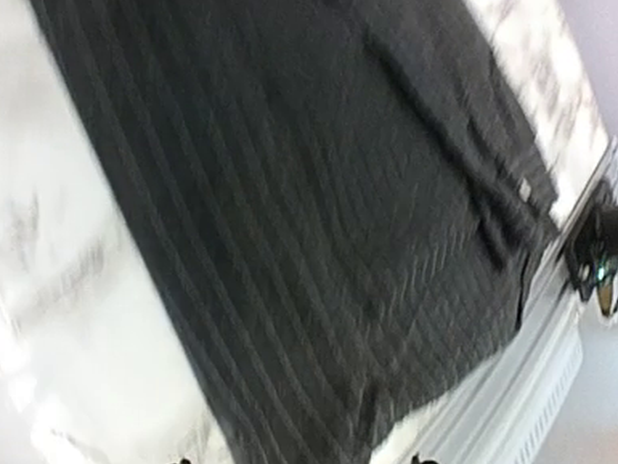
| lens-to-point at (201, 386) distance | 20.6 cm |
| proximity winner the point at (56, 403) vs the point at (442, 426) | the point at (56, 403) |
| nearer the camera, the point at (552, 193) or the point at (403, 243) | the point at (403, 243) |
